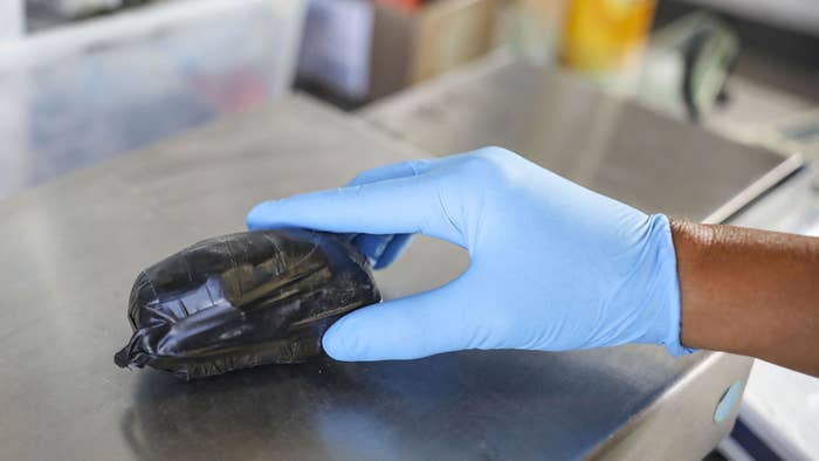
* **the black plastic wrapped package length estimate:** 11.5 cm
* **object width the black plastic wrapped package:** 5.6 cm
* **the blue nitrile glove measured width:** 8.8 cm
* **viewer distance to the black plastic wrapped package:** 51.2 cm
